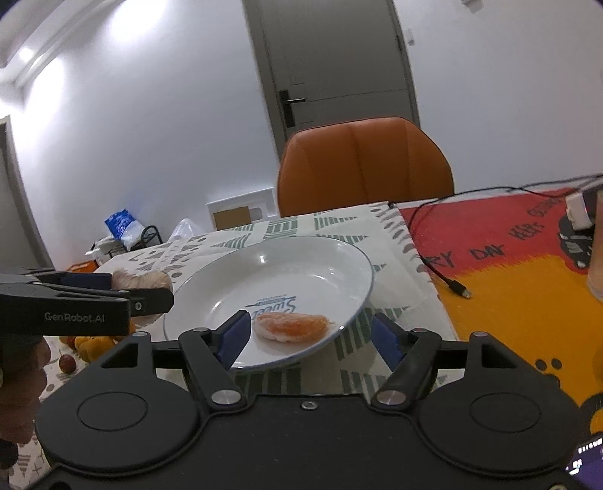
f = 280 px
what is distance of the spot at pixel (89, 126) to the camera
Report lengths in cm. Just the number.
148.5
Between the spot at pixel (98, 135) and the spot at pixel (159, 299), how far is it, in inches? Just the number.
85.8
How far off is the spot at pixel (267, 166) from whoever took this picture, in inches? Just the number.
64.5
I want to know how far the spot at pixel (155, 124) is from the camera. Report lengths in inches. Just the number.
59.9
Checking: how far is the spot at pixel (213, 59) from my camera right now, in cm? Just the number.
135.2
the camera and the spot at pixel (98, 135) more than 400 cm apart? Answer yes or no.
no
